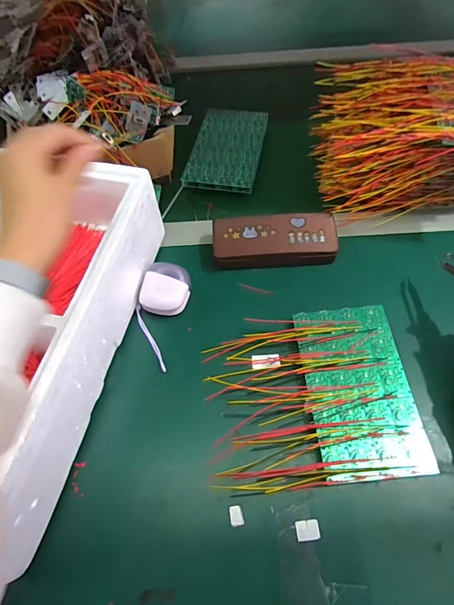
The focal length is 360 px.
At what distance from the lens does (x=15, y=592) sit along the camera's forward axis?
294 mm

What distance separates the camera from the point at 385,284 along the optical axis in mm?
444

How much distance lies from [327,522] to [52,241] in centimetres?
33.4

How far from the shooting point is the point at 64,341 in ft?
0.995

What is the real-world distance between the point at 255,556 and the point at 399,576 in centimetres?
12.1

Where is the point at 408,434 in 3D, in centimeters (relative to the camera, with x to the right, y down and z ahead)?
(17.4, 12.6, 34.4)

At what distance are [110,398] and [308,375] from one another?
0.699 feet

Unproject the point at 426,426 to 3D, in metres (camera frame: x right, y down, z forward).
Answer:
(0.200, 0.125, 0.361)

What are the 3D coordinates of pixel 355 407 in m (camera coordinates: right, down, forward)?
(0.128, 0.105, 0.360)

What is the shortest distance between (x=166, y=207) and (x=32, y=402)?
0.342 m

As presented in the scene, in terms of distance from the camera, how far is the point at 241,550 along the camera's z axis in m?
0.316

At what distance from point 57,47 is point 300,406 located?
55.7cm

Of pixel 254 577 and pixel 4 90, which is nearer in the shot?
pixel 254 577

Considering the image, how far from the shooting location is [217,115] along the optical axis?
0.598 metres

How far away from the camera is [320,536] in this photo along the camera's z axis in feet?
1.045

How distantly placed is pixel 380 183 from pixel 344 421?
0.277 metres

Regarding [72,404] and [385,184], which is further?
[385,184]

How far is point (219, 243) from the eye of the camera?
1.455 feet

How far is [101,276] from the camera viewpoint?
34.0cm

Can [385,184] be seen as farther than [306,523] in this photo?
Yes

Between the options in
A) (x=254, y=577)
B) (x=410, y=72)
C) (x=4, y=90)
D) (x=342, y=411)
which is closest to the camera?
(x=254, y=577)

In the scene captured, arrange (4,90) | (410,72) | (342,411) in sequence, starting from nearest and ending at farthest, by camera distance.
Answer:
(342,411)
(410,72)
(4,90)

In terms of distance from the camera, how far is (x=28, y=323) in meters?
0.251
